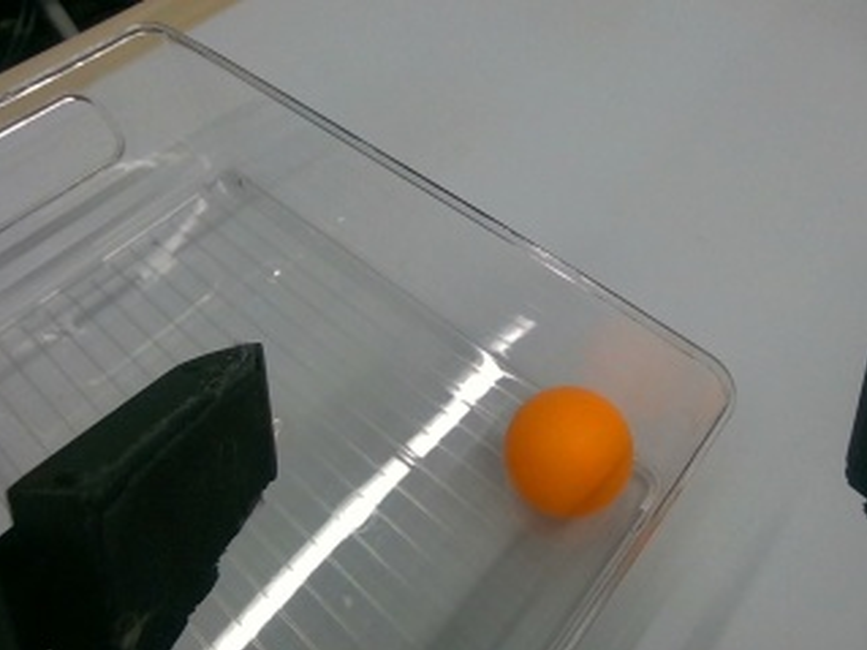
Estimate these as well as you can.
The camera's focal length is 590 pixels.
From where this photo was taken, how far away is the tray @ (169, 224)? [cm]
28.0 cm
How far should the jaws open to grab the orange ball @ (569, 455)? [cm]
3.8 cm
